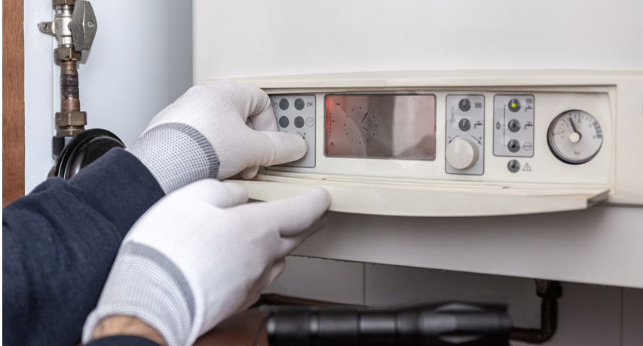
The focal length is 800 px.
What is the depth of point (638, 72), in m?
0.615
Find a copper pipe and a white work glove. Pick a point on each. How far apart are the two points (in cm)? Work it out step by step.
Copper pipe: at (69, 87), depth ~ 77.6 cm
White work glove: at (214, 136), depth ~ 66.0 cm
Offset across the image ~ 16.6 cm
Depth offset = 77.6 - 66.0 = 11.6 cm
Straight-line distance = sqrt(offset across the image**2 + depth offset**2) = sqrt(16.6**2 + 11.6**2) = 20.3 cm
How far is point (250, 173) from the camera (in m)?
0.716
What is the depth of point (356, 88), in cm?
68.2
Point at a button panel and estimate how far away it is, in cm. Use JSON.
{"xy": [465, 134], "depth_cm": 66.2}
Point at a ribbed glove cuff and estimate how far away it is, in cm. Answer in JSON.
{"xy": [176, 155], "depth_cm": 64.0}
